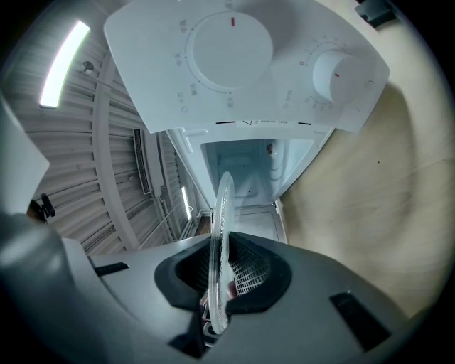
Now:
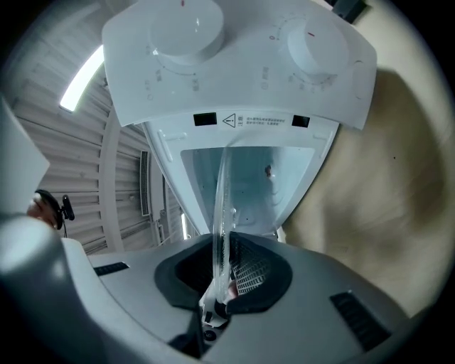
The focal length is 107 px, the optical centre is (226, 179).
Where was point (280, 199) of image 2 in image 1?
[279, 176]
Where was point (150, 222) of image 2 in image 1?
[152, 198]
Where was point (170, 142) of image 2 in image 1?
[191, 137]
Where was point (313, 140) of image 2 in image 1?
[314, 134]
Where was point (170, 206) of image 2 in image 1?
[170, 181]
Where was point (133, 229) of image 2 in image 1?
[137, 209]
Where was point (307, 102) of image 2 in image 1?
[315, 116]
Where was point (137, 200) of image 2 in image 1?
[137, 180]
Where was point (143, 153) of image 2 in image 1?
[135, 131]
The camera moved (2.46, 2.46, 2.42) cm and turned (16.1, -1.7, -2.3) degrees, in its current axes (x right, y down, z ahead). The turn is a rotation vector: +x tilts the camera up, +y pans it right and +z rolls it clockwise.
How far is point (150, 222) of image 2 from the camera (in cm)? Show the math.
Same point in image 1: (152, 198)
Lens distortion: too large to triangulate
Depth ≈ 226.7 cm
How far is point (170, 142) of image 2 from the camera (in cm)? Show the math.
Same point in image 1: (191, 137)
Lens distortion: too large to triangulate
Depth ≈ 10.7 cm
